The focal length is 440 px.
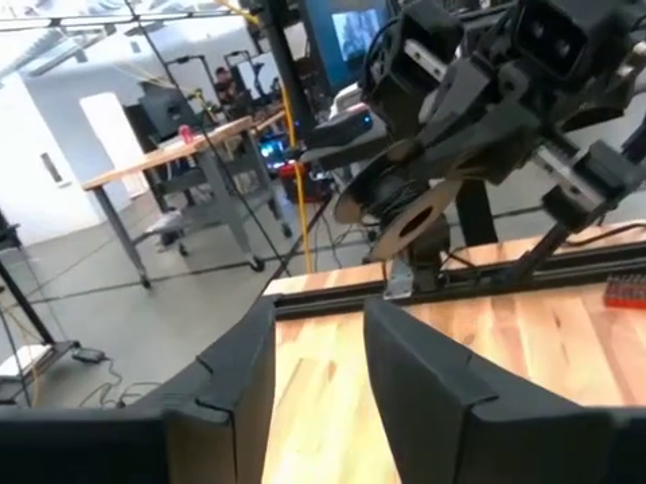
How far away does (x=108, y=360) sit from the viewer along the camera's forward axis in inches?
101.48

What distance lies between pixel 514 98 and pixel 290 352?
611 mm

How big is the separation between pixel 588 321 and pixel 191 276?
3.131m

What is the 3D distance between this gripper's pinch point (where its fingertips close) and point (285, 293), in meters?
0.870

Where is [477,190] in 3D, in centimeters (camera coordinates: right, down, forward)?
(38.9, -13.2, 114.8)

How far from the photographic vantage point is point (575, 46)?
252mm

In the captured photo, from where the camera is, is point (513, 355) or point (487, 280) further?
point (487, 280)

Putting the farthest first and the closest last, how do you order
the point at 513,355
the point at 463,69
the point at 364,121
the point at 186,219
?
the point at 186,219, the point at 364,121, the point at 513,355, the point at 463,69

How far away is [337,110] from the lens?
1.077 m

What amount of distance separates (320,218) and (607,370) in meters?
2.861

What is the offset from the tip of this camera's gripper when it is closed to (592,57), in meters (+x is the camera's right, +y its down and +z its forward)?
(0.148, -0.122, 0.143)

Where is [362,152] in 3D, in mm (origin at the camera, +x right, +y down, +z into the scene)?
(96, -223, 1106)

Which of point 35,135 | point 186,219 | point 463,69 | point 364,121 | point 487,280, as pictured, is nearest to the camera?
point 463,69

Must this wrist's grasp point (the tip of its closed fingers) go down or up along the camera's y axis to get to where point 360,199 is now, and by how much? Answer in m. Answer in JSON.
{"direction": "up", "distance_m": 0.044}

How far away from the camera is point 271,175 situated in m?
3.752

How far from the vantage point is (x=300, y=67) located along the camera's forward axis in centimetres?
111.7

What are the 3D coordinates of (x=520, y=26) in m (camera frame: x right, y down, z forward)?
(0.117, -0.129, 0.270)

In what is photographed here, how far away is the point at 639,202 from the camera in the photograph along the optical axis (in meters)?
2.197

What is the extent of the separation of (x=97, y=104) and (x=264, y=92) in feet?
6.294

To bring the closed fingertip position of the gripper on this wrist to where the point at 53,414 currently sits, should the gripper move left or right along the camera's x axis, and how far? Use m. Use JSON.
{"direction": "left", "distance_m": 0.023}

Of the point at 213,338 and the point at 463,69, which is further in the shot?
the point at 213,338

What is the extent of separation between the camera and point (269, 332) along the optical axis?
0.279ft

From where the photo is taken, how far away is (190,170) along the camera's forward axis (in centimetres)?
348.0

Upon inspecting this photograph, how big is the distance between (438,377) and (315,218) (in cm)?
324.7

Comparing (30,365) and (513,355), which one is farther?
(30,365)

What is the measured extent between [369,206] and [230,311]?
8.332 feet

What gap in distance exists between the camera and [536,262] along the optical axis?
0.721m
